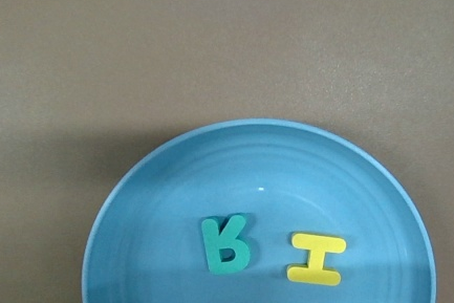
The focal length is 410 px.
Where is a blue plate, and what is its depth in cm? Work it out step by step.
Location: (286, 175)
Edges: (83, 284), (434, 284)
Size in pixels = 434 - 83 = 351 px
Actual size ≈ 19.5 cm
Depth = focal length · actual size / size in pixels = 410 · 19.5 / 351 = 22.8 cm
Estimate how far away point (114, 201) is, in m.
0.215
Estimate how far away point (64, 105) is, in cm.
22.9
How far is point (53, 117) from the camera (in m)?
0.230
